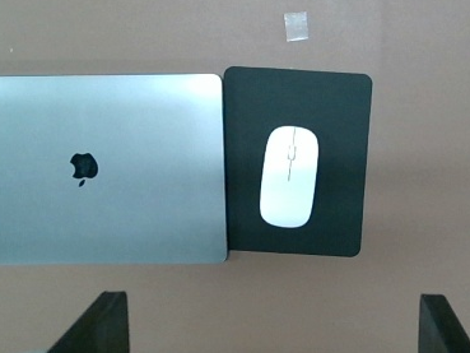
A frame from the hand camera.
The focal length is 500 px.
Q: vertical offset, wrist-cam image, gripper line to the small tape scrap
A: up 135 mm
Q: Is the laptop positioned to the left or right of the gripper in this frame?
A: left
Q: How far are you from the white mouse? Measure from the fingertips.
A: ~370 mm
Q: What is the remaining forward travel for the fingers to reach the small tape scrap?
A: ~381 mm
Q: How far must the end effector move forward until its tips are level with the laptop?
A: ~368 mm
